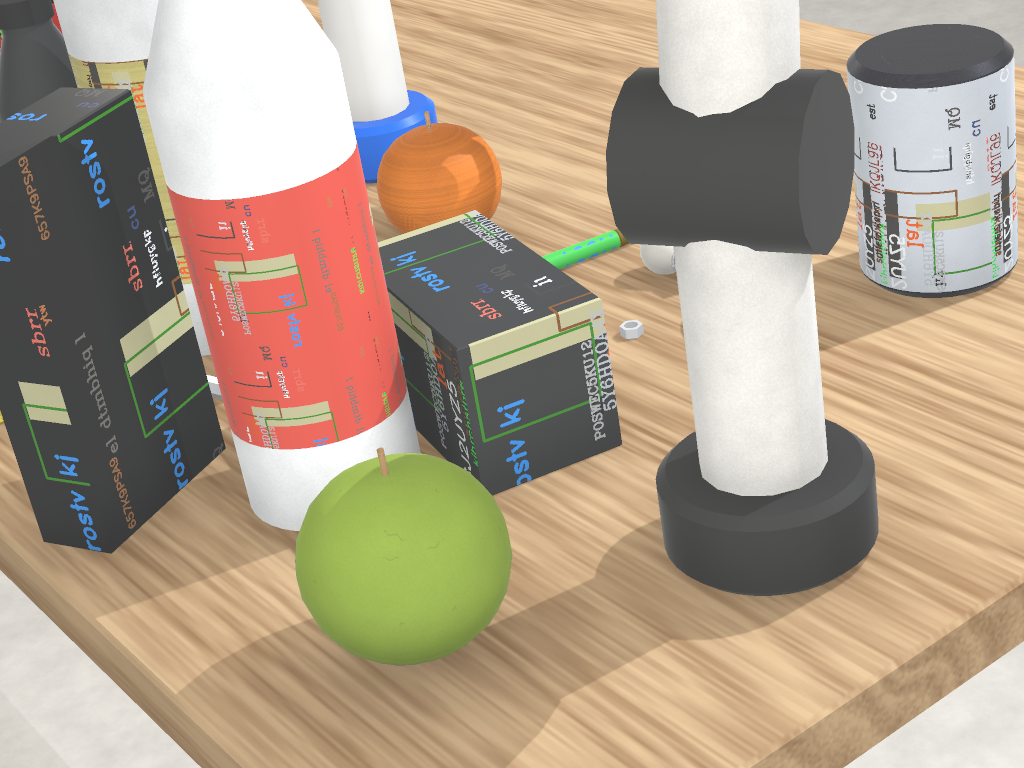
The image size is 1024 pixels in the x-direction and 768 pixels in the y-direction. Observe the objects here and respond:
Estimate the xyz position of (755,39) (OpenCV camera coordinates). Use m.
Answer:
(0.078, -0.111, 0.586)

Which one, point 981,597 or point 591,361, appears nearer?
point 981,597

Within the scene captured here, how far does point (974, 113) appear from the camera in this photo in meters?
0.801

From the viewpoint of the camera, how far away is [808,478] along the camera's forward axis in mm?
662

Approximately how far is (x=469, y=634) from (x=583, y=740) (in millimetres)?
59

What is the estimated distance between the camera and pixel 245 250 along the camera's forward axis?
0.690 meters

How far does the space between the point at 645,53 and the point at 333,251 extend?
0.561 m

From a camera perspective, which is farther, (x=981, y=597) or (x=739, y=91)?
(x=981, y=597)

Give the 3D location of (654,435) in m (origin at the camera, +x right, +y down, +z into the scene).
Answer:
(0.061, 0.022, 0.777)

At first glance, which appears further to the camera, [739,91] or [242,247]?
[242,247]

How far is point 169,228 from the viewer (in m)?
0.879

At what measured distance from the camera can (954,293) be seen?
2.760 ft

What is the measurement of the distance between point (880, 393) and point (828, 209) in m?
0.185

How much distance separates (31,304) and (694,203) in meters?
0.269

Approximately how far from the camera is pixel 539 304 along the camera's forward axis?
2.439 feet

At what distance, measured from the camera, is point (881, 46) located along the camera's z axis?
834 millimetres

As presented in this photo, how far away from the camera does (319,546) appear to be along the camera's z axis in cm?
63.2
